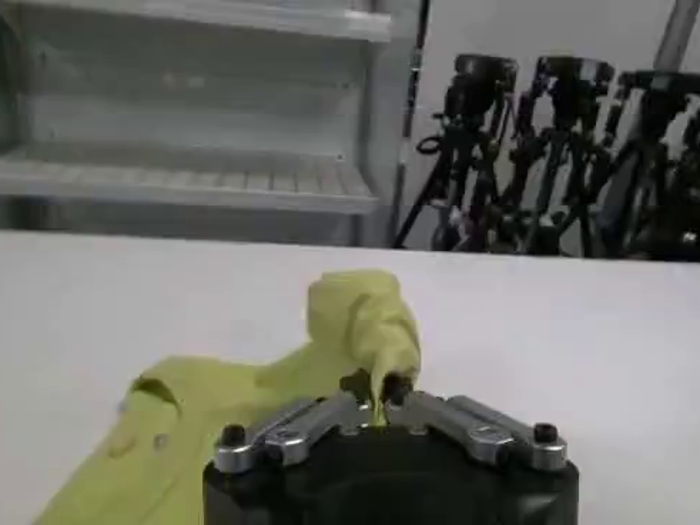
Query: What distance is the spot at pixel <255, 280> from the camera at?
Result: ~0.52 metres.
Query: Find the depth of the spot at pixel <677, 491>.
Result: ~0.31 metres.
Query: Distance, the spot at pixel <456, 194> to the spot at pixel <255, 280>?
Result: ~0.79 metres.
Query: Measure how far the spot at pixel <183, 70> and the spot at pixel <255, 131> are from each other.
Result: ~0.24 metres.
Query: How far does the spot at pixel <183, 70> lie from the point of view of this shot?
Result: ~1.23 metres.
